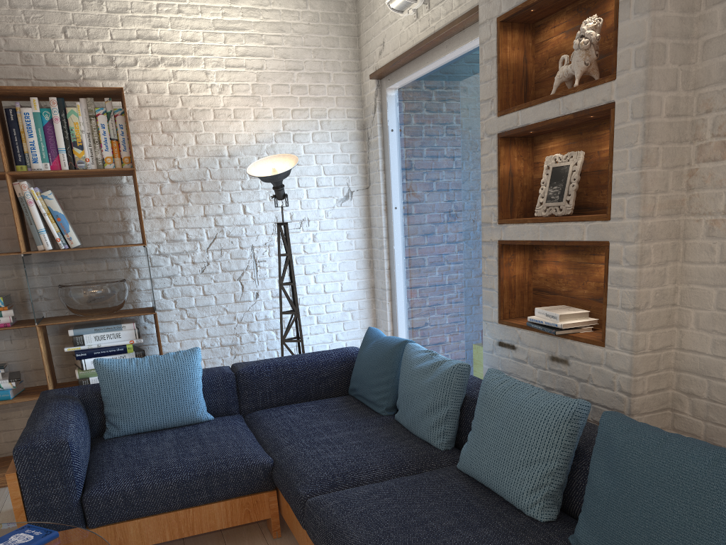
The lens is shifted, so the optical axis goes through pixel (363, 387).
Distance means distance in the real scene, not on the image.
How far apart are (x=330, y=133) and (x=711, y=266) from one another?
9.90ft

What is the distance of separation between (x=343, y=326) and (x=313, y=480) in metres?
2.34

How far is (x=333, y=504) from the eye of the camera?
7.30 ft

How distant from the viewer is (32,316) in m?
3.88

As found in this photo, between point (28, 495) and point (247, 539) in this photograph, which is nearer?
point (28, 495)

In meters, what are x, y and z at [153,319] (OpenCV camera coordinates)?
(-1.40, -0.46, 4.14)

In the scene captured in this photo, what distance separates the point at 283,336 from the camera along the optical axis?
13.6ft

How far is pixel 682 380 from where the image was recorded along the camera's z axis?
2.13m

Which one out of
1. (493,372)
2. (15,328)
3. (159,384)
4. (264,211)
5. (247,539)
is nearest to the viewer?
(493,372)

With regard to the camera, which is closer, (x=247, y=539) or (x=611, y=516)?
(x=611, y=516)

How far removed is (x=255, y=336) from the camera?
174 inches

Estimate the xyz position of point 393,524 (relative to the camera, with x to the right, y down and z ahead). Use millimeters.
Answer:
(100, 444, 2008)

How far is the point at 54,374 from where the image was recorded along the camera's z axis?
3904 mm

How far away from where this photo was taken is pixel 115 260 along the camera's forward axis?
3.98m

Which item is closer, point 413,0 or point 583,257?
point 583,257

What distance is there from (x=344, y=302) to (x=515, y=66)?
7.50 feet

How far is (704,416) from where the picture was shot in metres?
2.07

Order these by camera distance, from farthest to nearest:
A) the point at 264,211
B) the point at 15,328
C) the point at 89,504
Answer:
the point at 264,211 → the point at 15,328 → the point at 89,504

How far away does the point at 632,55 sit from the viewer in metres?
1.91

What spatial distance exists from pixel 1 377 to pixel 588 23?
3503 mm

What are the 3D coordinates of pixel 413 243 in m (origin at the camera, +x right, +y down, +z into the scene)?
(0.34, -0.97, 4.14)

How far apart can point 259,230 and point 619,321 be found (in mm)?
2797

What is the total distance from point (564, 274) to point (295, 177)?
2.33 m
